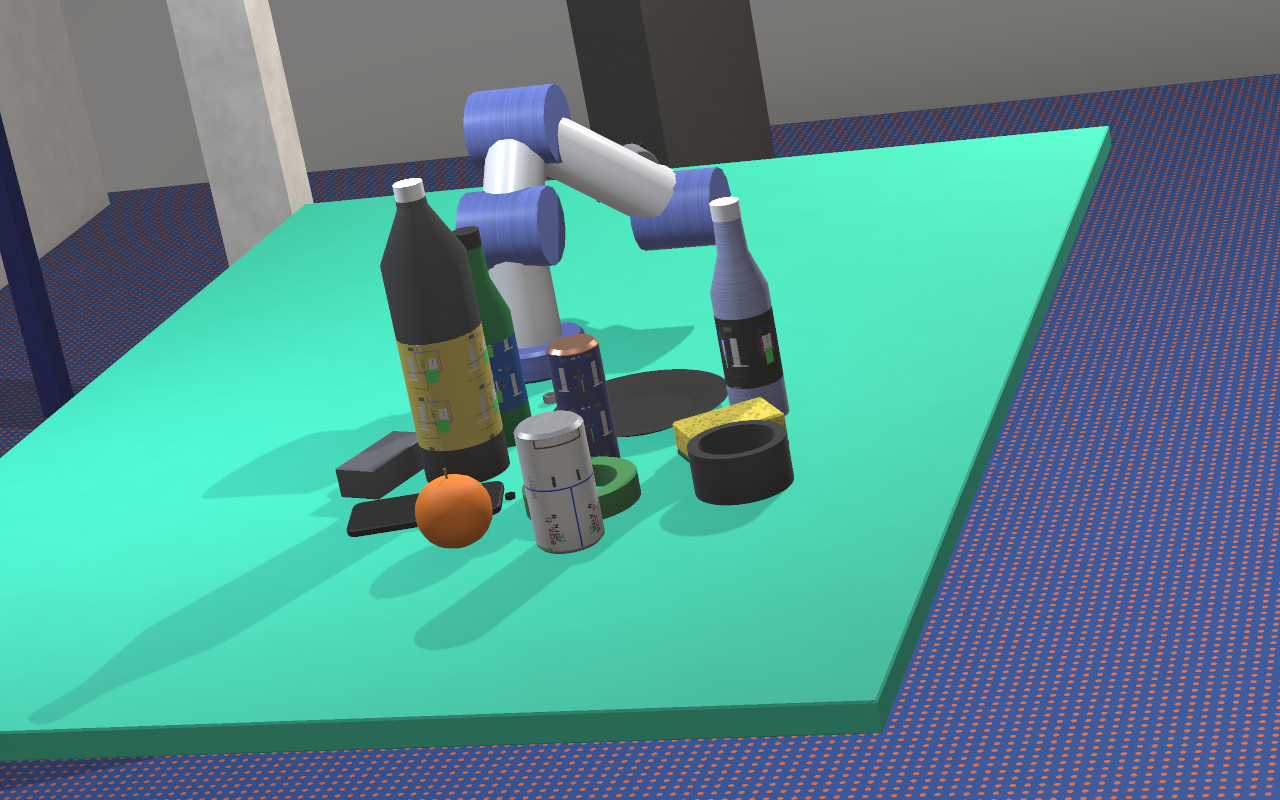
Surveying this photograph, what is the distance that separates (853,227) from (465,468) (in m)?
0.802

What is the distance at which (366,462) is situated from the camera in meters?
2.871

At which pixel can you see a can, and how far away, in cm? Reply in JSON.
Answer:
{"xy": [584, 389], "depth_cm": 278.4}

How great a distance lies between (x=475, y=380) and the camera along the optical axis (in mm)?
2824

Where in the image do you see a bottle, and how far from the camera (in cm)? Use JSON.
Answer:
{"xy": [441, 342], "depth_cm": 279.8}

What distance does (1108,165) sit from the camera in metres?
6.574

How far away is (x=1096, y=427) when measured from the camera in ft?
16.579

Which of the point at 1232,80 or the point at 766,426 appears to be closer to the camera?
the point at 766,426

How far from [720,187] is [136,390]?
74.3cm

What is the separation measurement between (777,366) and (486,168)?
0.463 m

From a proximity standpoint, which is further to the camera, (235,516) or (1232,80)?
(1232,80)

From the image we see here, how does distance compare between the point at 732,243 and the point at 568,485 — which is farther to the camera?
the point at 732,243

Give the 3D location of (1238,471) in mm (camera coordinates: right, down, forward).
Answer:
(1014, 121, 4754)

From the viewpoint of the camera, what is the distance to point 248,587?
2696 millimetres

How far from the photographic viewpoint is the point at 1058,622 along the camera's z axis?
432.9 centimetres

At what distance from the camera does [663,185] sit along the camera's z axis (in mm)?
3177

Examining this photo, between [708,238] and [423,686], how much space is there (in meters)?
0.925

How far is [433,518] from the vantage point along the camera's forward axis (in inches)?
104.76

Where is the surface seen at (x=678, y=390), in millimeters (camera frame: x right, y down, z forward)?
(41, -10, 2988)
